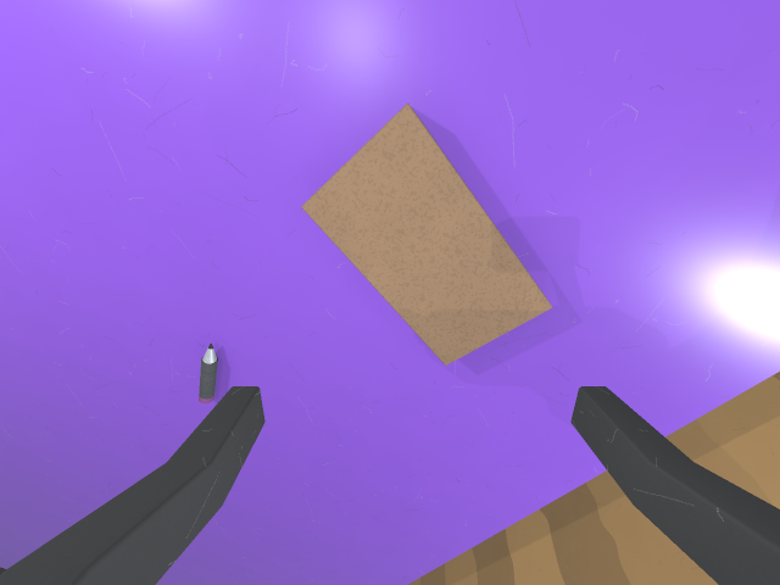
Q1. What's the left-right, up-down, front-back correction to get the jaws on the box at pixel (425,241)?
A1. 18 millimetres right, 25 millimetres up, 152 millimetres forward.

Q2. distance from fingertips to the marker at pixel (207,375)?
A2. Roughly 327 millimetres.

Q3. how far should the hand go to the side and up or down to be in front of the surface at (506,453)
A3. 127 millimetres right, 233 millimetres down.

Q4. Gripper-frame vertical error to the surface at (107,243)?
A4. 12 millimetres up.

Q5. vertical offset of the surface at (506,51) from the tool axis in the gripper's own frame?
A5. 146 millimetres up.

